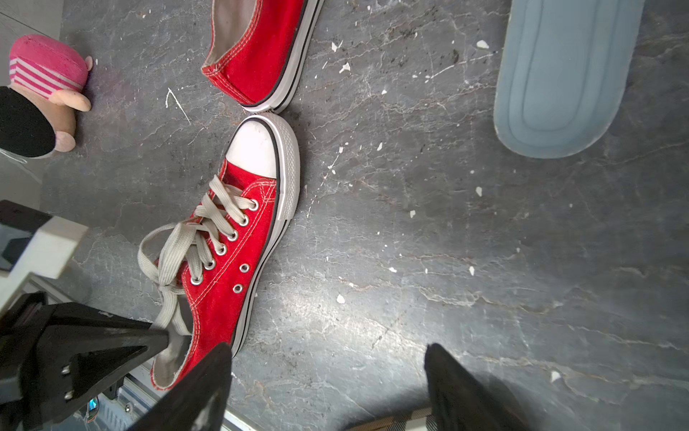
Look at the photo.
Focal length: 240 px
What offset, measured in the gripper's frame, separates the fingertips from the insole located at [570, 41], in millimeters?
164 mm to the right, 114 mm up, 139 mm forward
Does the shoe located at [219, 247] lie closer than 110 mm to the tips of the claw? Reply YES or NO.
NO
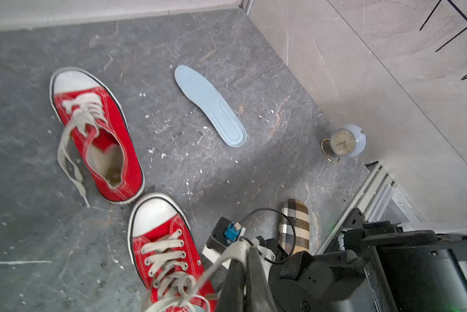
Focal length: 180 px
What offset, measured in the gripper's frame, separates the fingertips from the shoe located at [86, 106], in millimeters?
260 mm to the left, 21 mm up, 241 mm forward
